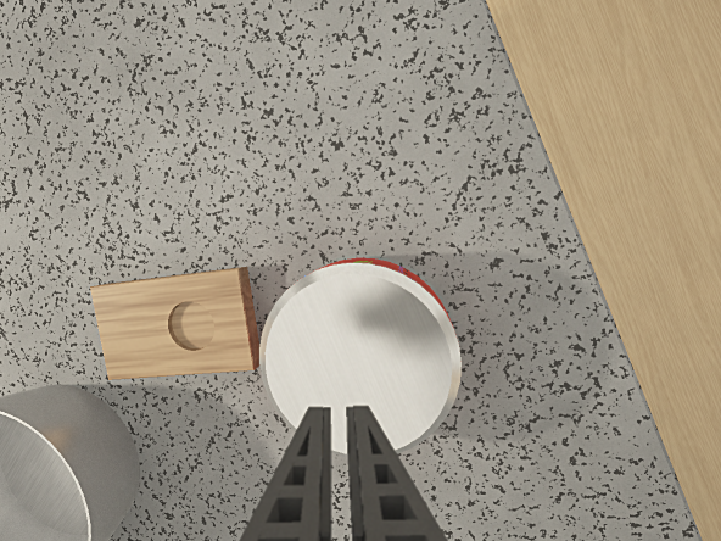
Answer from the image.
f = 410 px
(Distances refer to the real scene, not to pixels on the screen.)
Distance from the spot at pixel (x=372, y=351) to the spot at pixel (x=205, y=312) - 9.1 cm
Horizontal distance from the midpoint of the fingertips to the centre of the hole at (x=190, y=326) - 8.9 cm
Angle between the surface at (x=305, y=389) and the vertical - 90 degrees
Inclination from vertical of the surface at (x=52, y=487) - 90 degrees
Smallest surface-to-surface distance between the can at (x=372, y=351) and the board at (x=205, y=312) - 1.2 cm
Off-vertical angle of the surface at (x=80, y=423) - 9 degrees
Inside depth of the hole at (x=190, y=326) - 0.3 cm
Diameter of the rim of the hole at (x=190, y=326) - 2.5 cm
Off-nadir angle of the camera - 9 degrees
